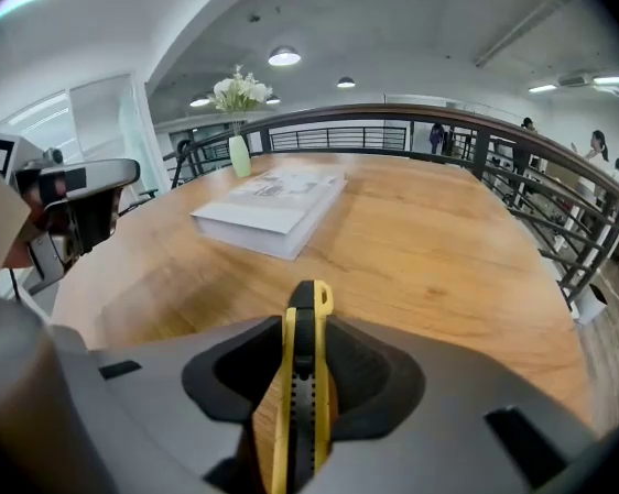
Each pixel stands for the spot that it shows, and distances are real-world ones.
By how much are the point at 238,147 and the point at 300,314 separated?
1.630 feet

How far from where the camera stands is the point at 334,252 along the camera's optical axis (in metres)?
0.196

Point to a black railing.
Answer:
[484, 153]

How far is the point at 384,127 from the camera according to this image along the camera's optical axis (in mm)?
5353

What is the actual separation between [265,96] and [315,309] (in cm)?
56.7

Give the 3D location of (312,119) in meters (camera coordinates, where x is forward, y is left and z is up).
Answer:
(0.816, -0.024, 0.743)

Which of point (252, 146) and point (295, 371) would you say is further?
point (252, 146)

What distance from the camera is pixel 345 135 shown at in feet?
20.421

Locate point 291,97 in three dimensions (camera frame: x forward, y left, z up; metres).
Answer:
(5.168, 0.664, 5.973)

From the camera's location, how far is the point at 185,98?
291.8 cm

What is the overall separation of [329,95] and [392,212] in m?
7.585

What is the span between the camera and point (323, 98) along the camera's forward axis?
17.089 ft

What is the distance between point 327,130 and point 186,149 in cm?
673.1

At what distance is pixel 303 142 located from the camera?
692.6 centimetres

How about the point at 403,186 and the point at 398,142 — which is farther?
the point at 398,142

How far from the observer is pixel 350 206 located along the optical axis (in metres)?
0.281

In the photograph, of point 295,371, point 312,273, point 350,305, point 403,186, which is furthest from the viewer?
point 403,186

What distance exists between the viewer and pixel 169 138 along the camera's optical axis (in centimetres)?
343.7
